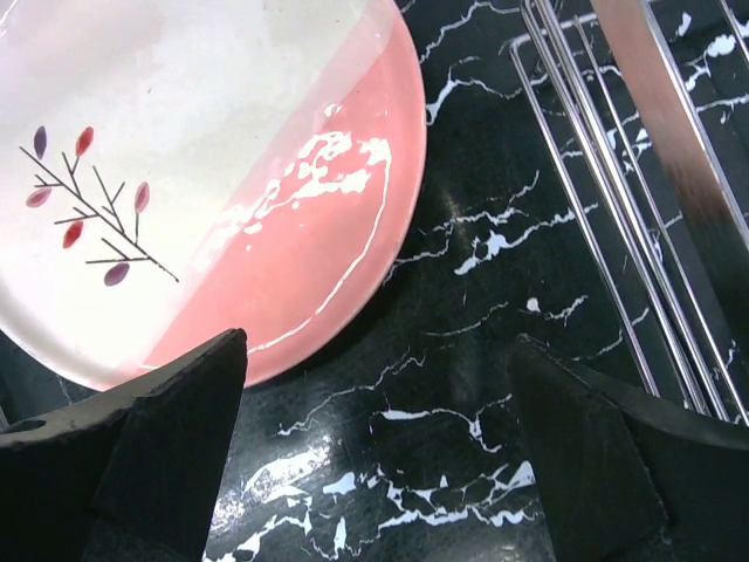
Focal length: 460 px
TCP to the pale plate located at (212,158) along tool axis:
90 mm
the pale plate side-to-side offset from the fingertips:
Left 71 mm
